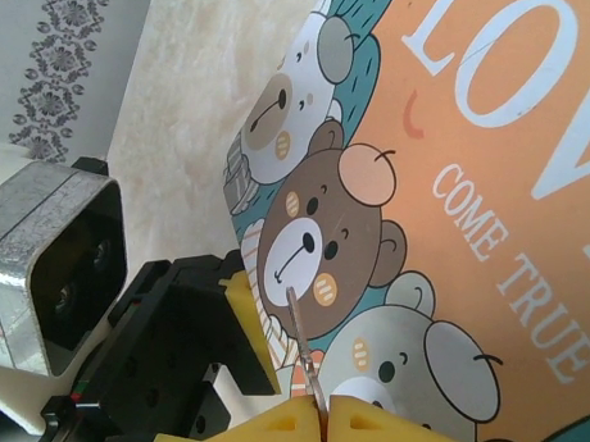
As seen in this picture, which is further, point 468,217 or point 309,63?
point 309,63

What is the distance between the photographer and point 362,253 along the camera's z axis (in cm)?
11.4

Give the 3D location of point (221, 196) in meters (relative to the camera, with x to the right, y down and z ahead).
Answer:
(-0.050, -0.017, 0.352)

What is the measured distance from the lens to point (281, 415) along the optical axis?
0.269 ft

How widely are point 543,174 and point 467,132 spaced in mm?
19

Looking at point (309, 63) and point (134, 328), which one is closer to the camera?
point (309, 63)

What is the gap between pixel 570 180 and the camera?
77 millimetres

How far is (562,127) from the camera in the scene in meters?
0.080

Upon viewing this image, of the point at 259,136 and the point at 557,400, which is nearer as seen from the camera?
the point at 557,400

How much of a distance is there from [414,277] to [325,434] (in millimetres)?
37

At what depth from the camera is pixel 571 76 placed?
0.080 m

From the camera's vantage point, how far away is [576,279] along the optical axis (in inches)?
2.88

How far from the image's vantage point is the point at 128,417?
0.155m

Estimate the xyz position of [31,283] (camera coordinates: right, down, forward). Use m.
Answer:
(-0.058, 0.014, 0.113)

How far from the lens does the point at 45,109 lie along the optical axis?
26.45 inches

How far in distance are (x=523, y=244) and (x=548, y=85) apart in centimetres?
2.7

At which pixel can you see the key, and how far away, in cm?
(299, 338), 12.2 cm
